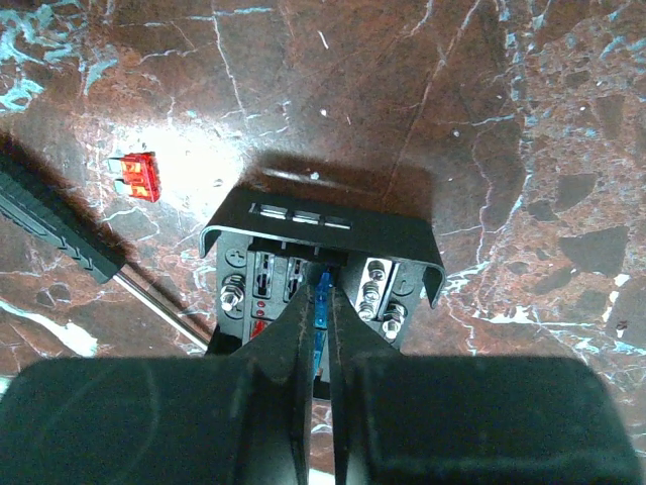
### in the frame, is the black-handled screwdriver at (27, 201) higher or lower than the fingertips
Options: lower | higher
higher

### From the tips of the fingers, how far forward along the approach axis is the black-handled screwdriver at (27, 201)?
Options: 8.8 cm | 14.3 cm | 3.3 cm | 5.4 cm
3.3 cm

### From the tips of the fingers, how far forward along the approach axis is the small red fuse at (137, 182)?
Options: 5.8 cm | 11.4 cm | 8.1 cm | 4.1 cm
4.1 cm

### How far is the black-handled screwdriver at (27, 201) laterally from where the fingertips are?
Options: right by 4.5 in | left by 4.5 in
left by 4.5 in

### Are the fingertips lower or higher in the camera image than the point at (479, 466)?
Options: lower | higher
higher

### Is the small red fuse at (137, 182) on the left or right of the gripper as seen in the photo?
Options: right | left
left

